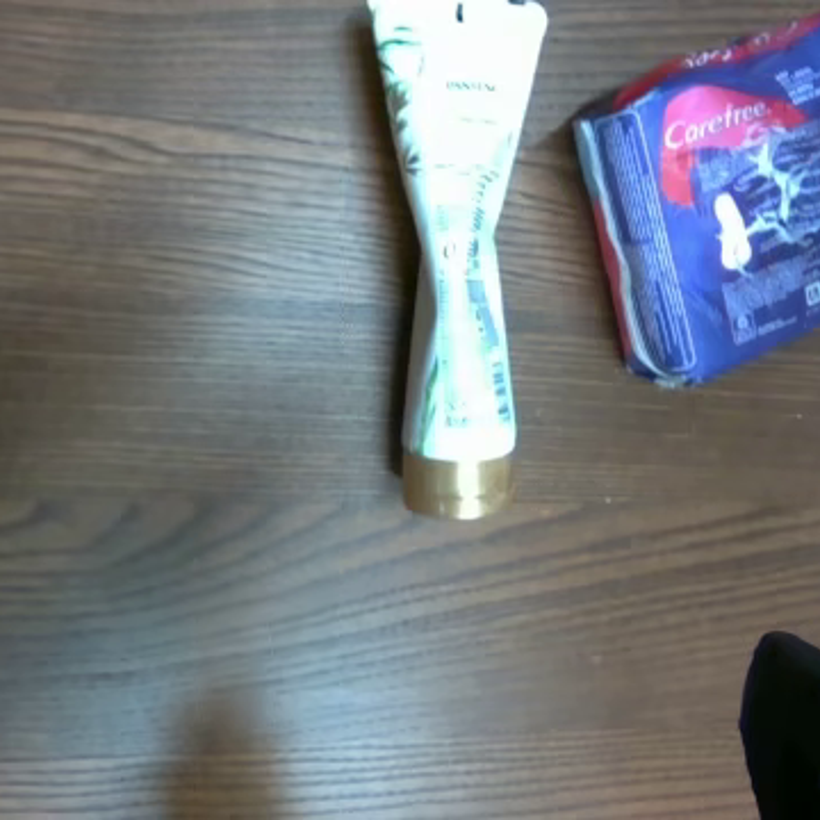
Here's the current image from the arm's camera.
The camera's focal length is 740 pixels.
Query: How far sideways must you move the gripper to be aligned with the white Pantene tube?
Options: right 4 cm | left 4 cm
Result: right 4 cm
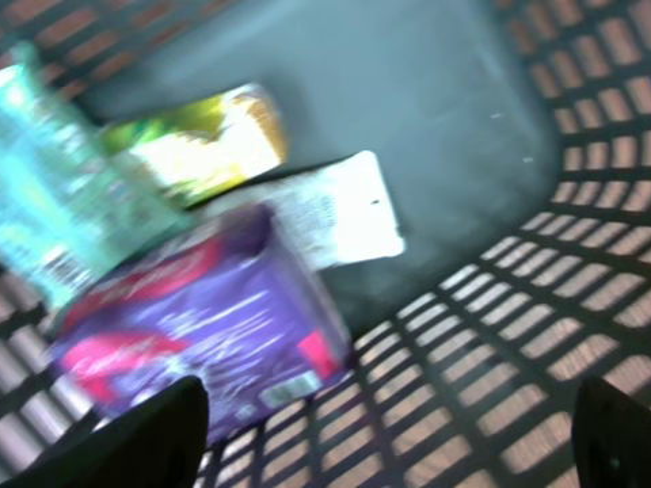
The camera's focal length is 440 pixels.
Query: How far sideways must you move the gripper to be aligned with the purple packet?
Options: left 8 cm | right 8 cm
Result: left 8 cm
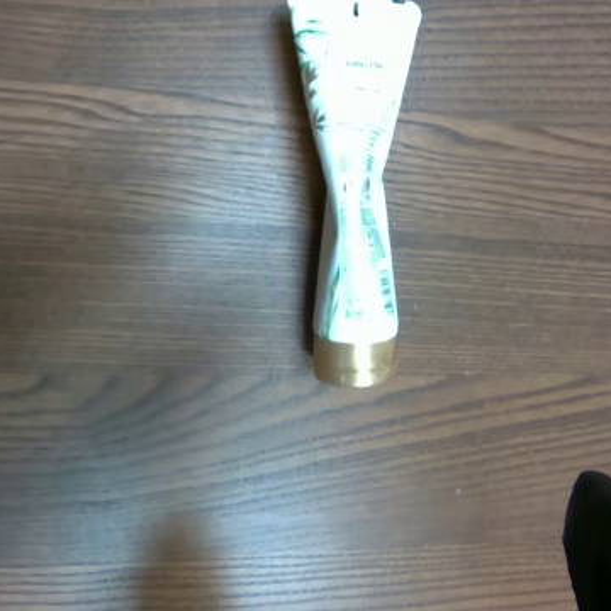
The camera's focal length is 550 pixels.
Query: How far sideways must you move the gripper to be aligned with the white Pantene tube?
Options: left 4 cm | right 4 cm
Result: right 4 cm
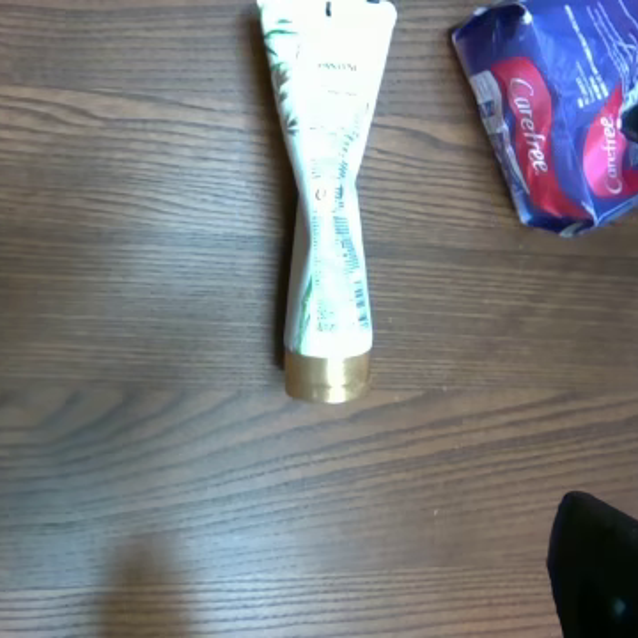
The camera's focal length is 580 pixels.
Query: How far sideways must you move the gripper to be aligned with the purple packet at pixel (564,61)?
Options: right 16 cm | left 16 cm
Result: right 16 cm
